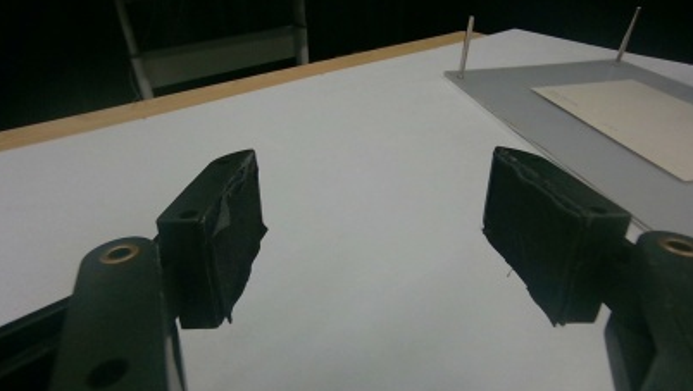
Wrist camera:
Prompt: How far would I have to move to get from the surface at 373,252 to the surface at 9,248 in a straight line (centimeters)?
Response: 20.2

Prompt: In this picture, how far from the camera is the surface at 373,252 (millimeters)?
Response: 210

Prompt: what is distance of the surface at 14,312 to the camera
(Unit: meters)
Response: 0.175

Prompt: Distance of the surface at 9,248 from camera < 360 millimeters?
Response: Yep

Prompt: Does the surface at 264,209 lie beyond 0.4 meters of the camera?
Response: Nope

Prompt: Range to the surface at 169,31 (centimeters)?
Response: 153.9

